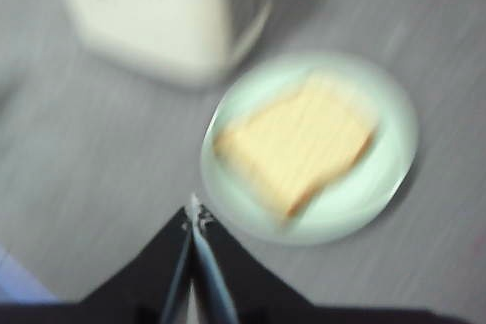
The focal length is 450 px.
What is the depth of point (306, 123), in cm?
46.8
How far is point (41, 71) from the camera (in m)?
0.634
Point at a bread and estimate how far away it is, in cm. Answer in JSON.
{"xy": [307, 137], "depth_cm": 45.8}
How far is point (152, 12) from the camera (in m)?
0.471
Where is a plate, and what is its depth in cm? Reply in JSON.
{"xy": [353, 199], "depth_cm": 42.8}
